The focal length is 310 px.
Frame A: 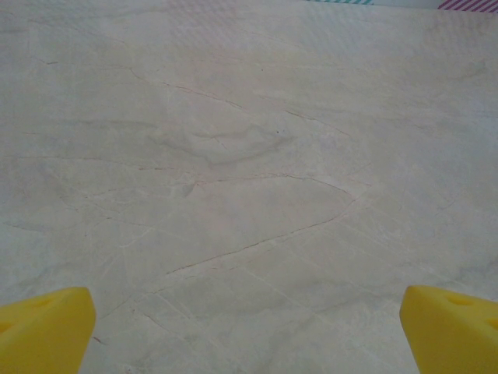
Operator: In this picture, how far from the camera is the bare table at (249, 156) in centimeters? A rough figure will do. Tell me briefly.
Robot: About 20 cm from the camera.
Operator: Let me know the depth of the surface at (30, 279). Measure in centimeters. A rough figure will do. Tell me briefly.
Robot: Close to 15 cm.
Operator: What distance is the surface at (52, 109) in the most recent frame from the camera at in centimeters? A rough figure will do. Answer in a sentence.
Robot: The camera is 22 cm from the surface at (52, 109) in the most recent frame.
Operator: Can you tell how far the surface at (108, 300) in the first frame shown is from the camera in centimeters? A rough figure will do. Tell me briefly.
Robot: Estimated at 14 cm.
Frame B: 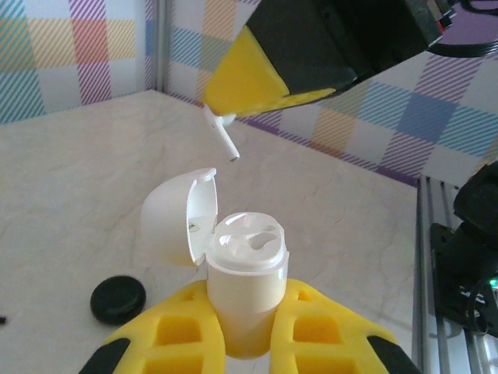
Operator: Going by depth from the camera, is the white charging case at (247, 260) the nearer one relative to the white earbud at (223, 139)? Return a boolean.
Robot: True
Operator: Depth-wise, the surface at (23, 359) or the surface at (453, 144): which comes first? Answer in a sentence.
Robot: The surface at (23, 359) sits closer.
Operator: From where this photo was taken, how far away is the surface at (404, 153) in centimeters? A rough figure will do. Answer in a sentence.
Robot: Its depth is about 69 cm.
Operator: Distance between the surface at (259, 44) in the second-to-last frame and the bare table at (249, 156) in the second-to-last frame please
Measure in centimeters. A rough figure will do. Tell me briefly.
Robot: Around 15 cm.
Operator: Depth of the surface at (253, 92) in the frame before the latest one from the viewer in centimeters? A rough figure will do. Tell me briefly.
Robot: About 25 cm from the camera.
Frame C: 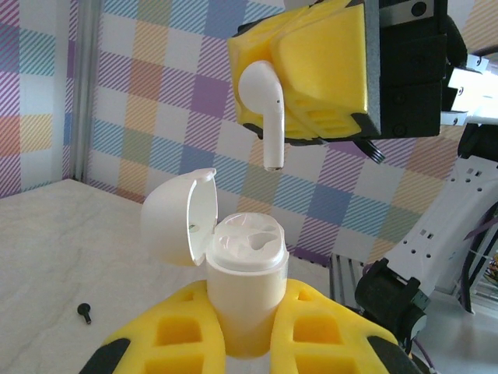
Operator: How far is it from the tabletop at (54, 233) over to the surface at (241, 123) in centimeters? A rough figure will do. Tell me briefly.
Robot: Around 58 cm.
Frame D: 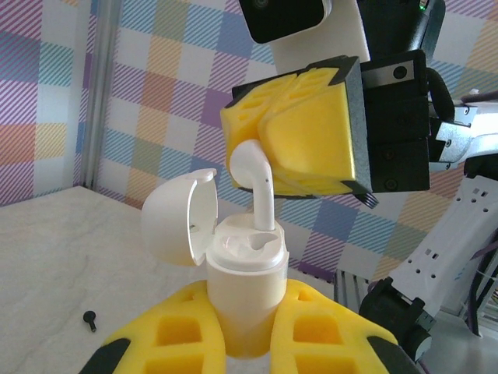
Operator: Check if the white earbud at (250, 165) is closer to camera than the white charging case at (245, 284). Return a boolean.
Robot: False
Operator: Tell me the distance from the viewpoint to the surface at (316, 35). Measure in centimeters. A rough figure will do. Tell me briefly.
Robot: Looks like 16 cm.
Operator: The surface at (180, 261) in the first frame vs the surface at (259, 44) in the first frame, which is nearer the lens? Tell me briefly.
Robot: the surface at (180, 261) in the first frame
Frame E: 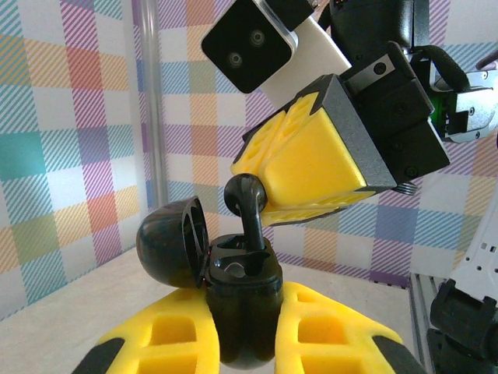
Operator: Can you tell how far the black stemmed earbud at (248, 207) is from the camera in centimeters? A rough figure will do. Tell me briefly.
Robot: About 10 cm from the camera.
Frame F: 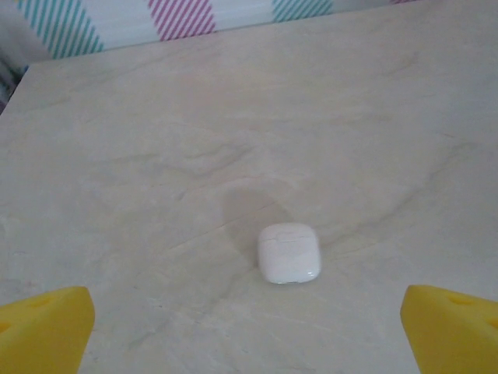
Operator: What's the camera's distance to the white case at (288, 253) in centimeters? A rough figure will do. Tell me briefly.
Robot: Close to 22 cm.
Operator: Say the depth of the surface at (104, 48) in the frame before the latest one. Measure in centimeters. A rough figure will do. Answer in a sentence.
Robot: It's roughly 76 cm from the lens.
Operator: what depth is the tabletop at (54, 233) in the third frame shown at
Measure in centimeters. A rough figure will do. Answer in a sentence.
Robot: It's roughly 57 cm from the lens.
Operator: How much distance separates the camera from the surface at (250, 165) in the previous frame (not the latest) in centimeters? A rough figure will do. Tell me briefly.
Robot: Approximately 13 cm.
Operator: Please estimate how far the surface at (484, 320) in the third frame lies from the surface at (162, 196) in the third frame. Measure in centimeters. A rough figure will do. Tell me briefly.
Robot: Best guess: 82 cm.
